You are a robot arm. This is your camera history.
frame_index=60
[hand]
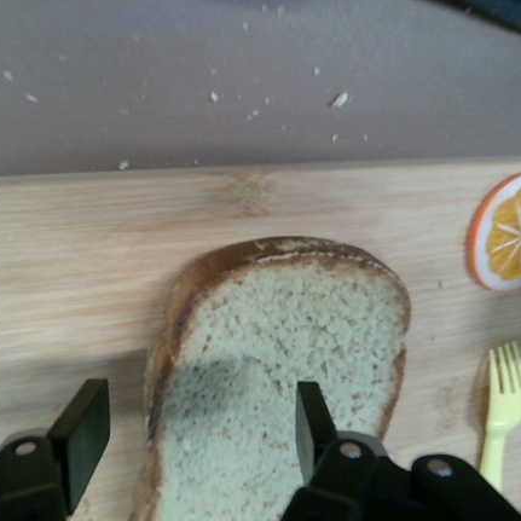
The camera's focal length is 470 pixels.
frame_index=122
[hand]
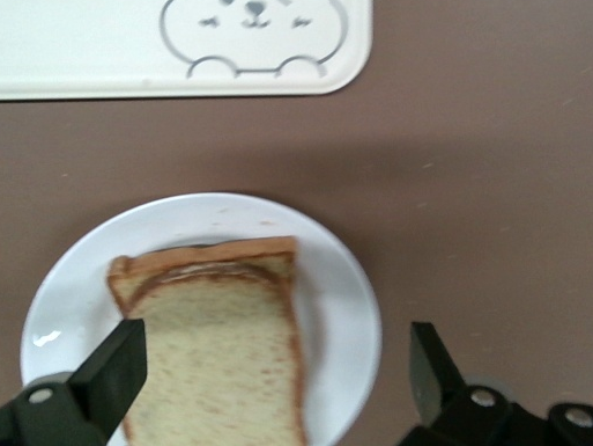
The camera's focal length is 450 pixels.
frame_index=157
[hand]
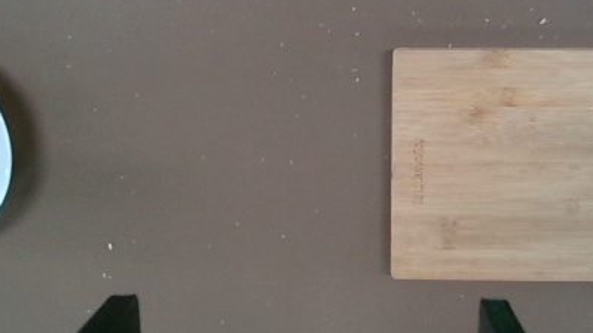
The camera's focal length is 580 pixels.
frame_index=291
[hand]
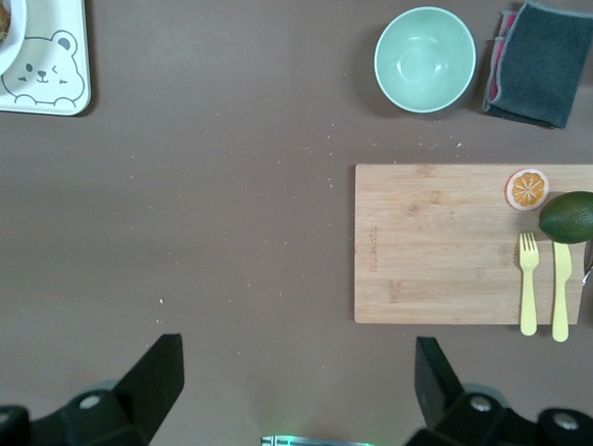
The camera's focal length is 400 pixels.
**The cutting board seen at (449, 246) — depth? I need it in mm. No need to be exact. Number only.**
558

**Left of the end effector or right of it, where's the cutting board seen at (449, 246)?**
right

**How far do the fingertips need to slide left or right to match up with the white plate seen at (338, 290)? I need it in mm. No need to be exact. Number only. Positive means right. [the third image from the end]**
+30

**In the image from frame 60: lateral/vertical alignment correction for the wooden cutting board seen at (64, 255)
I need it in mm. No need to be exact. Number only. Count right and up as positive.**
-48, +52

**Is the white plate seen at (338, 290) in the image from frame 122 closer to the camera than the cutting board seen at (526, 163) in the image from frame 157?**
yes

